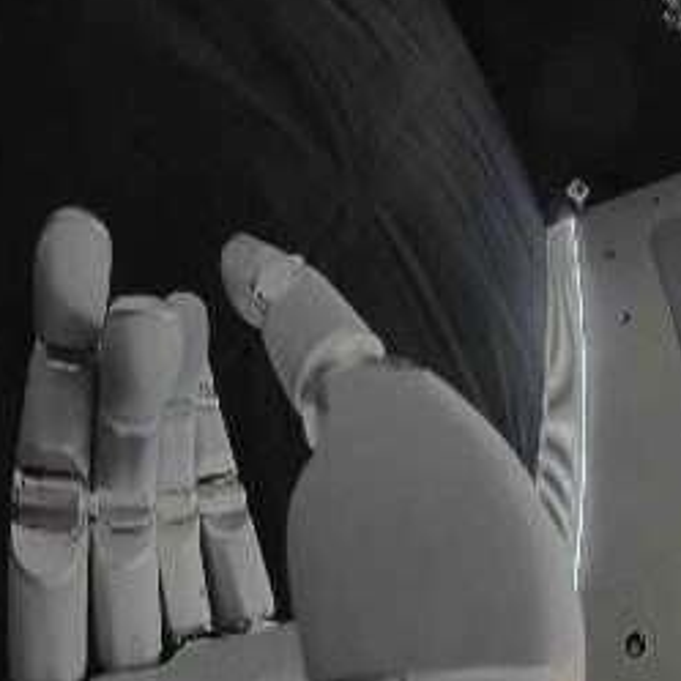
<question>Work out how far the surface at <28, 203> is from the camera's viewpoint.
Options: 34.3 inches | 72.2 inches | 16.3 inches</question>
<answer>16.3 inches</answer>
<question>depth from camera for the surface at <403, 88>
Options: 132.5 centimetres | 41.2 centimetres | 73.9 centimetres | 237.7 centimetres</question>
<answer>132.5 centimetres</answer>
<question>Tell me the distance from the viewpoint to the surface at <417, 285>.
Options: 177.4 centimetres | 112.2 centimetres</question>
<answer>112.2 centimetres</answer>
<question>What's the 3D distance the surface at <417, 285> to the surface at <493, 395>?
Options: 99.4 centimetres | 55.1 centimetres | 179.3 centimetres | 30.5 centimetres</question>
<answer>55.1 centimetres</answer>
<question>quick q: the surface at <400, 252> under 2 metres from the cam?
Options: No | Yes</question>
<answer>Yes</answer>
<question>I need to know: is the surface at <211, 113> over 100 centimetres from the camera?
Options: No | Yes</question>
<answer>No</answer>
